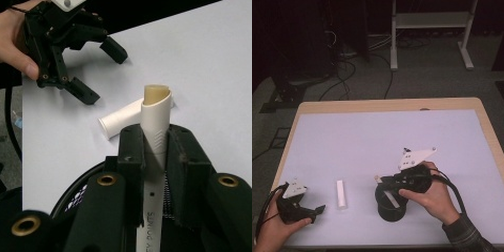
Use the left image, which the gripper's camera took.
Input: need distance the white tube located at <121, 121> to the slim white pen located at <156, 112>
Options: 249 mm | 163 mm
Output: 163 mm
Input: Between the spot at <152, 65> and the spot at <228, 149>, what's the distance?
Options: 168 mm | 362 mm
Output: 168 mm
Input: depth from camera for the slim white pen located at <156, 112>
Options: 42 mm | 90 mm | 19 mm
Output: 90 mm
Input: 120 mm — is the white tube located at <121, 121> closer than that to the camera?
Options: No | Yes
Output: No
Input: What's the distance to the spot at <110, 178> from the camera position?
Options: 72 mm | 197 mm | 141 mm | 100 mm
Output: 72 mm
